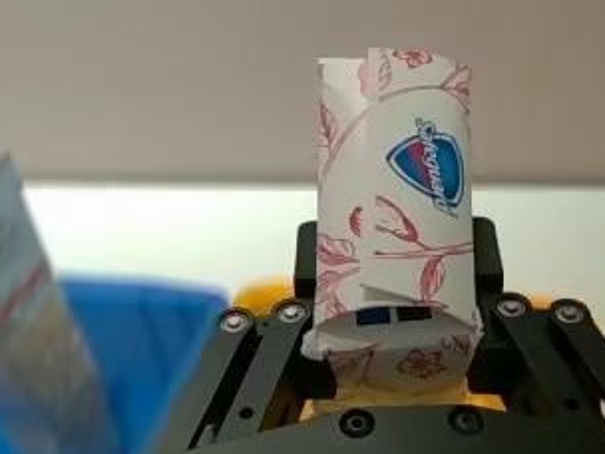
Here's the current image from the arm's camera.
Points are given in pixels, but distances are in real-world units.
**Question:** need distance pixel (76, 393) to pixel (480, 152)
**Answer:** The distance is about 0.321 m.

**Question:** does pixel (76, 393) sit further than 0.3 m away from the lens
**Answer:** Yes

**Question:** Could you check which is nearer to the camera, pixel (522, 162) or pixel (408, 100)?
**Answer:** Pixel (408, 100), I think.

